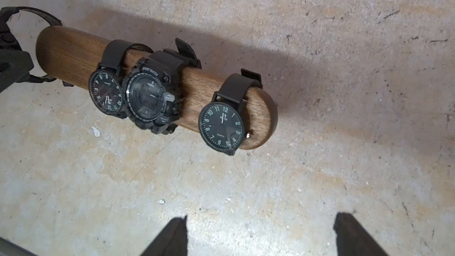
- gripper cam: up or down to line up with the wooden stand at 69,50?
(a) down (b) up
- b
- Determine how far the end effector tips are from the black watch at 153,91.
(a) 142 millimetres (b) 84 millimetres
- a
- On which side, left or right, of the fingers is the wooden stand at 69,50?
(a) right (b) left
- b
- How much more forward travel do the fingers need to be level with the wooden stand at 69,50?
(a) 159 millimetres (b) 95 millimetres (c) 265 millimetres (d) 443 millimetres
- a
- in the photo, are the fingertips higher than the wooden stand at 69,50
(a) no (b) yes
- a
